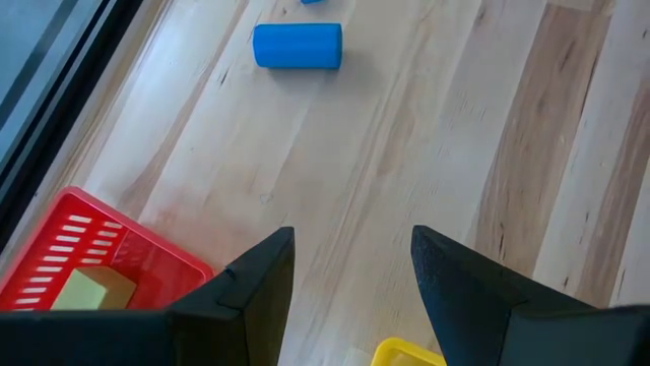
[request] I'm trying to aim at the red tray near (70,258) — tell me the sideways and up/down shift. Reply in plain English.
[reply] To aim the arm at the red tray near (70,258), jog it 18.0 cm to the left and 6.4 cm down.
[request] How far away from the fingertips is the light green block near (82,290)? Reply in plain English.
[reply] The gap from the gripper tips to the light green block near (82,290) is around 19.8 cm.
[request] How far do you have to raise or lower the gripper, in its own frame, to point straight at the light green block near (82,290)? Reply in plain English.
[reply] The TCP, moving up or down in gripper coordinates to center on the light green block near (82,290), needs to go 7.8 cm down.
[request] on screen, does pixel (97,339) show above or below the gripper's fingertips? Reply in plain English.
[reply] In the picture, pixel (97,339) is below the gripper's fingertips.
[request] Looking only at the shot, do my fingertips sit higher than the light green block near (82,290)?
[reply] Yes.
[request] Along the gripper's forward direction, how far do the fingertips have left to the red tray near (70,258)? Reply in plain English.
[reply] The gripper's remaining advance to be level with the red tray near (70,258) is 8.9 cm.
